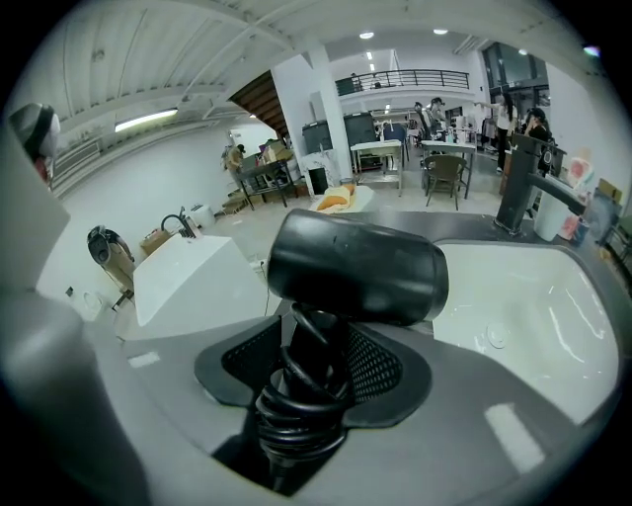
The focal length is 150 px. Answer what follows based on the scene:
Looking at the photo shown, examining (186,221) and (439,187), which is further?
(439,187)

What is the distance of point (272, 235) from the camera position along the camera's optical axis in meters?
2.12

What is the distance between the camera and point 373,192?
5.438 ft

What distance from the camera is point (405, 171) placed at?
215.0 cm

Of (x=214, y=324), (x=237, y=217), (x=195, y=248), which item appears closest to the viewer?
(x=214, y=324)

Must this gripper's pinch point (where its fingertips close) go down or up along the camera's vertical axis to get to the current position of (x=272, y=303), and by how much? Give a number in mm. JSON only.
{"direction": "down", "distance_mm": 416}

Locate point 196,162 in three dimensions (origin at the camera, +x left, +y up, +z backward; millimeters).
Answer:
(3418, 2469, -3263)

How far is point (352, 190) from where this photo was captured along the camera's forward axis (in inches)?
71.32

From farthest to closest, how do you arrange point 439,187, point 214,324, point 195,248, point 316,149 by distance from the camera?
1. point 316,149
2. point 439,187
3. point 195,248
4. point 214,324

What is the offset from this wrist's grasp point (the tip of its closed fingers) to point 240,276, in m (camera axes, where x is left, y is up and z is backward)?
(0.537, -0.149, -0.908)

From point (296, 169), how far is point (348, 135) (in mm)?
1376

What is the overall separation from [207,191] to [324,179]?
3.75m

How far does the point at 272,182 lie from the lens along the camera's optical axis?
3171 mm

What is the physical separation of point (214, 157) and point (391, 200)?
16.632 feet

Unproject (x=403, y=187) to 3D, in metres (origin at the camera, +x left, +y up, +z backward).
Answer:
(-1.545, 1.073, -2.291)

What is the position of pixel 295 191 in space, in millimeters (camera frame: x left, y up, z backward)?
(425, 1259, -3150)

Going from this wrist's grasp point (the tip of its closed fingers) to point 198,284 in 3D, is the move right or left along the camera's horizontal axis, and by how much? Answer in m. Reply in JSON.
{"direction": "left", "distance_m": 0.677}

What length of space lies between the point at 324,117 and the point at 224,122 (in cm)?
344.4

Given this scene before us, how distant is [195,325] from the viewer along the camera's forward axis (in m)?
0.69

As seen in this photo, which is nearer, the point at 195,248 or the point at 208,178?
the point at 195,248

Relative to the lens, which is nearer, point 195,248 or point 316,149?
point 195,248

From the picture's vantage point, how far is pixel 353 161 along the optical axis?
8.332 ft

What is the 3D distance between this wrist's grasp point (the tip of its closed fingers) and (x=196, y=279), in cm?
93.3

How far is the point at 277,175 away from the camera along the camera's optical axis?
9.817 ft

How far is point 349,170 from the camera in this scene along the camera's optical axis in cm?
240.2

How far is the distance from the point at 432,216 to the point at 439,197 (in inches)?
91.83

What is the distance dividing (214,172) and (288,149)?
8.472 ft
